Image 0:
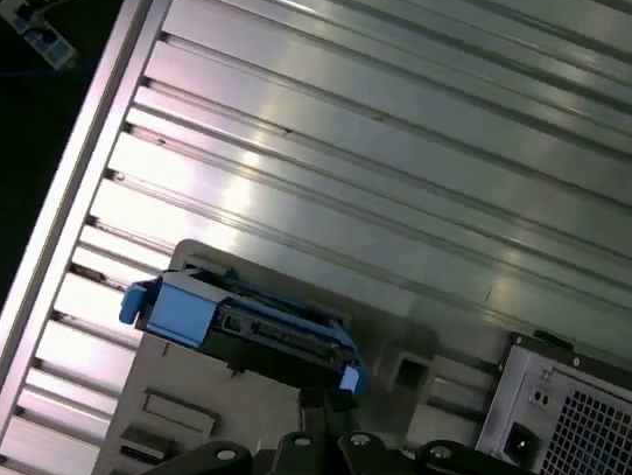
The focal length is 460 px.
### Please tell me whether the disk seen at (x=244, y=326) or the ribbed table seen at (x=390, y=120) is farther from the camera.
The ribbed table lies farther out.

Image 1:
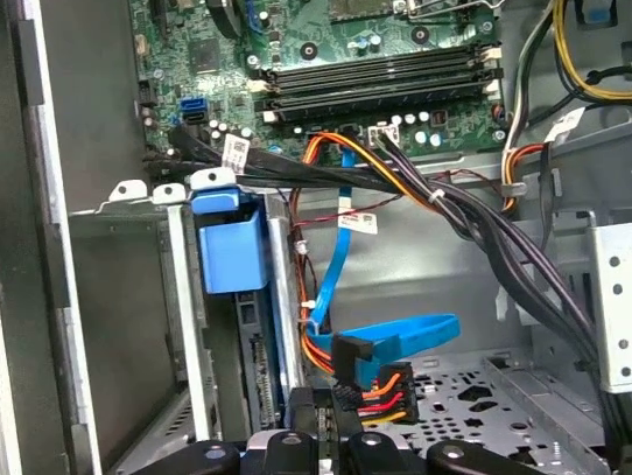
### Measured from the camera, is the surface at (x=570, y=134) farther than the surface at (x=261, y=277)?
Yes.

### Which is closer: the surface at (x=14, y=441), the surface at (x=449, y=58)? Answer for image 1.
the surface at (x=14, y=441)

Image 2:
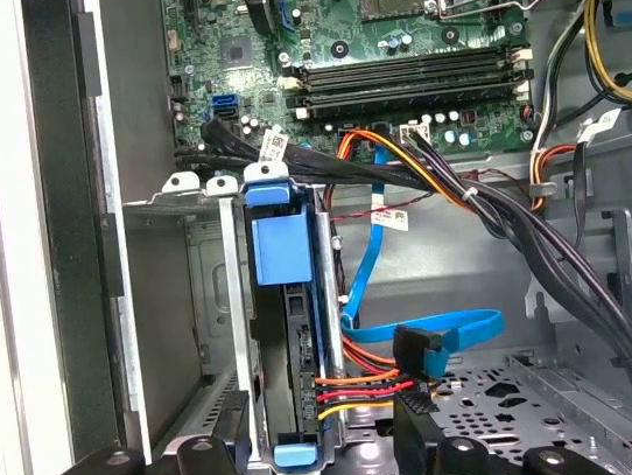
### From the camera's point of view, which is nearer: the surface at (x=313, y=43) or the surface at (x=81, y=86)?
The surface at (x=81, y=86) is the nearer one.

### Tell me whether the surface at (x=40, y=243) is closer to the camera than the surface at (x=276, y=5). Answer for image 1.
Yes.

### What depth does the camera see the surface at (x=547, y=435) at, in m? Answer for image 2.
Its depth is about 0.228 m.

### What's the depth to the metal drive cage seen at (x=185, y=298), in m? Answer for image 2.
The camera is 0.315 m from the metal drive cage seen at (x=185, y=298).

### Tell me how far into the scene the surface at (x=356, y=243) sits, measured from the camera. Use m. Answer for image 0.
Close to 0.373 m.

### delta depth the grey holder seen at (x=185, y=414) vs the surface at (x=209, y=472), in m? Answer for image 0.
Depth difference is 0.246 m.

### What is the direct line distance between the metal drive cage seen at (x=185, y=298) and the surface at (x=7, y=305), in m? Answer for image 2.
Close to 0.153 m.

